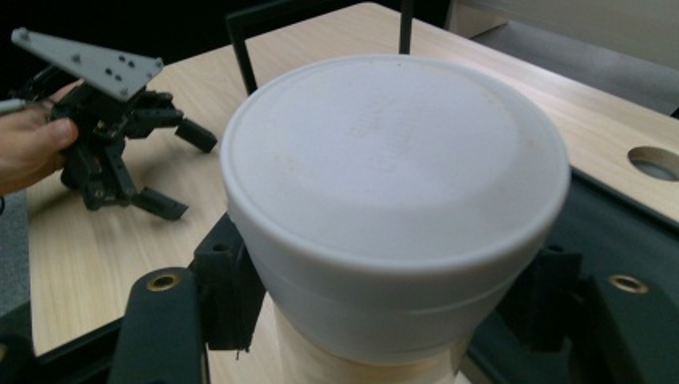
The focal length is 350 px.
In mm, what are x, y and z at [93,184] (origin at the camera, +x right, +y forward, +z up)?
(-184, 259, 5)

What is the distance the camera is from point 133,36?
116.8cm

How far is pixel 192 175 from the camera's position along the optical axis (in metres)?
0.327

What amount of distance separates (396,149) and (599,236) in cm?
25.3

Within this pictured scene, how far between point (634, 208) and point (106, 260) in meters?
0.394

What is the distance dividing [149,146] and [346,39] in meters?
0.311

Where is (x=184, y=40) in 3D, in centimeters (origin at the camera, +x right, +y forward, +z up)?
(-56.8, 127.7, 55.7)

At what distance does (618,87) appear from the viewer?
1528mm

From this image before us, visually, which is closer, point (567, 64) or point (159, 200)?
point (159, 200)

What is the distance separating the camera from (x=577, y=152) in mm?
306

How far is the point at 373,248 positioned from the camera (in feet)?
0.156

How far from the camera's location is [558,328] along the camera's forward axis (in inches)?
2.88

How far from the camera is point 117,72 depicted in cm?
25.0

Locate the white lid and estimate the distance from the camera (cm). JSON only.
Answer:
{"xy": [391, 175], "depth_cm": 5.6}

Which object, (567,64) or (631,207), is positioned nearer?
(631,207)

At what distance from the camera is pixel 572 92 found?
1.232 ft

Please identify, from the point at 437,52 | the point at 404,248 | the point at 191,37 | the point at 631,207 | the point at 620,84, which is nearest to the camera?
the point at 404,248

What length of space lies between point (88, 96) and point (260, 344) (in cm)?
21.9
